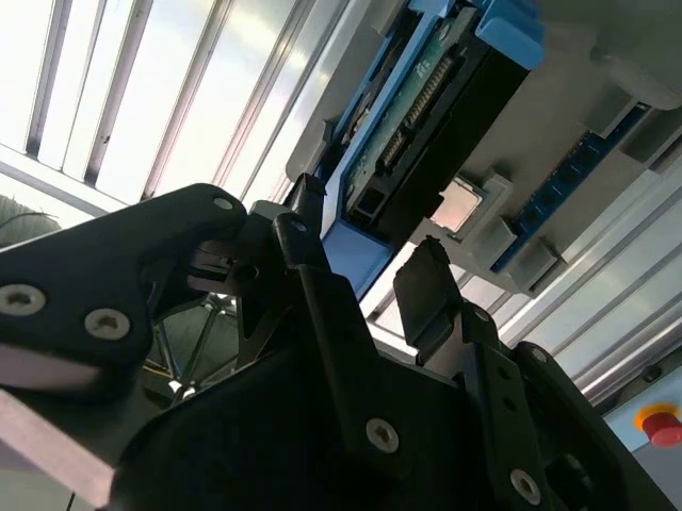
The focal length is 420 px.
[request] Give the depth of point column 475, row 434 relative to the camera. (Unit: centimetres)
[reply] About 7.7 centimetres.
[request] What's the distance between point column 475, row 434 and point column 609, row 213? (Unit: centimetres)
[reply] Somewhere around 28.9 centimetres.
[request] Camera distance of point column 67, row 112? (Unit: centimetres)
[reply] Somewhere near 27.5 centimetres.
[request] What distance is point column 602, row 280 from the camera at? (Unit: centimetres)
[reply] The camera is 33.3 centimetres from point column 602, row 280.
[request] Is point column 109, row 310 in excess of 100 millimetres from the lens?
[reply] No.
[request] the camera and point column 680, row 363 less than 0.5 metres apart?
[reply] Yes.
